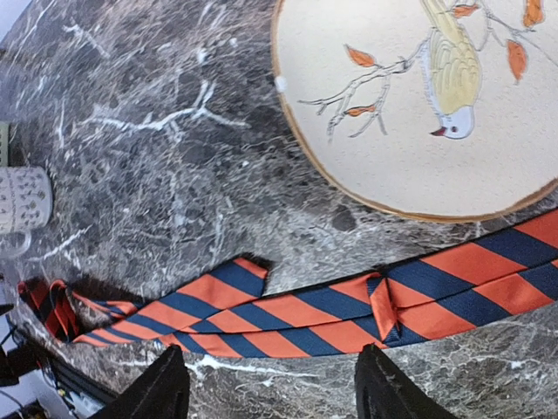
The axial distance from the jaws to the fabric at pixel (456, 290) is 6 centimetres.
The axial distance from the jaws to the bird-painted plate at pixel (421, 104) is 10 centimetres.
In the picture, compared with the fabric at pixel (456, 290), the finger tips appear lower.
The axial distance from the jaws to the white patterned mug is 21 centimetres.
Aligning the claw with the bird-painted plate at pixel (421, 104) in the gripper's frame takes 9 centimetres to the right and 8 centimetres up.
